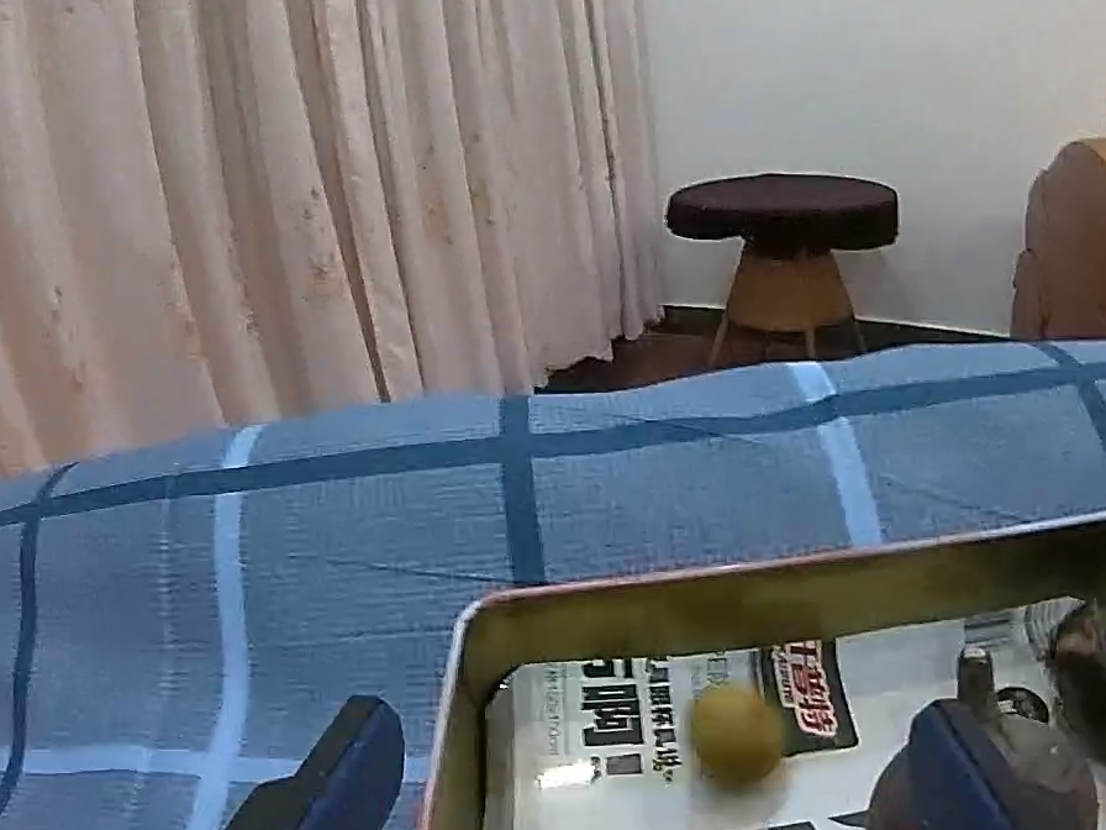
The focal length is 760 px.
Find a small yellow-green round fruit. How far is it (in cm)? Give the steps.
Pixel: (736, 724)
Endpoints: (691, 734), (783, 734)
Size in pixels = 783 - 691 = 92 px
True size ~ 2.3 cm
Depth = focal length * true size / size in pixels = 760 * 2.3 / 92 = 19.0 cm
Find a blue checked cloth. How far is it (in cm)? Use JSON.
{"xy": [70, 657], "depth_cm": 21.6}
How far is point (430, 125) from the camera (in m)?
1.403
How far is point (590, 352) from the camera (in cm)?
222.1
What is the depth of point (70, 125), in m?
0.739
